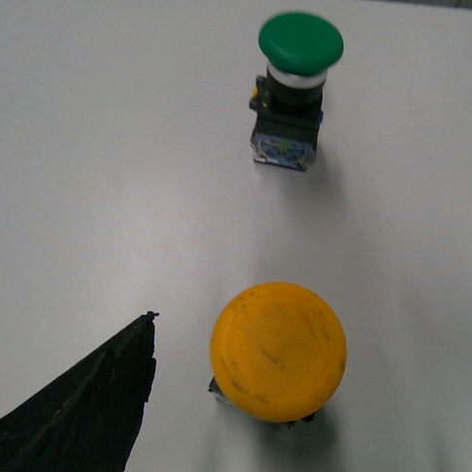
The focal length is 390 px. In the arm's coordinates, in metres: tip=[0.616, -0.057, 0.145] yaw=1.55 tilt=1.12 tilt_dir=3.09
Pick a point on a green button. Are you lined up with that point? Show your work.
Green button: pixel (300, 43)
Spot straight below the gripper: (307, 335)
Offset right in the image ≈ 0.000 m
Offset up in the image ≈ 0.130 m
Image right, in the arm's axes = (cos(yaw), sin(yaw)) = (cos(1.55), sin(1.55)) = (0.021, 1.000)
Image up, in the arm's axes = (-sin(yaw), cos(yaw)) = (-1.000, 0.021)
Move = offset right * image right + offset up * image up = 0.000 * (0.021, 1.000) + 0.130 * (-1.000, 0.021) = (-0.130, 0.003) m
New position = tip + move = (0.616, -0.057) + (-0.130, 0.003) = (0.486, -0.054) m
Distance to move = sqrt((-0.130)^2 + 0.003^2) = 0.130 m
Lined up (within 0.02 m)? 0.130 >= 0.02, so no
